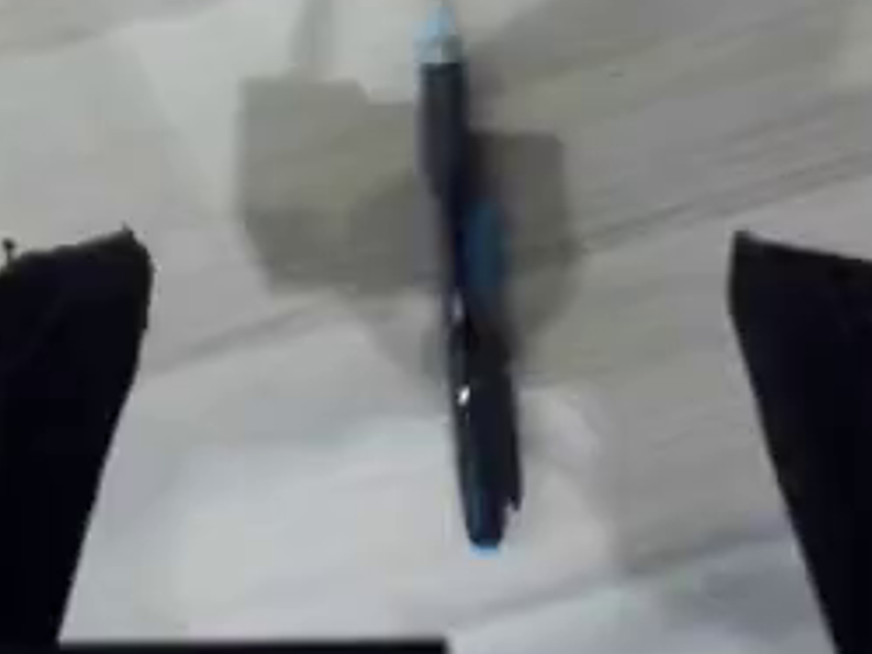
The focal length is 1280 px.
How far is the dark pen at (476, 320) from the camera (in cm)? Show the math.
Actual span ≈ 14.1 cm
Edge pixels: (440, 1), (501, 536)
Apparent span = √((501 − 440)² + (536 − 1)²) = 538 px
Distance from the camera = focal length × actual span / apparent span = 1280 × 14.1 / 538 = 33.5 cm
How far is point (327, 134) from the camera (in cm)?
33.2
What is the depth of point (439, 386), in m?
0.34
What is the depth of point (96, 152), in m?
0.34
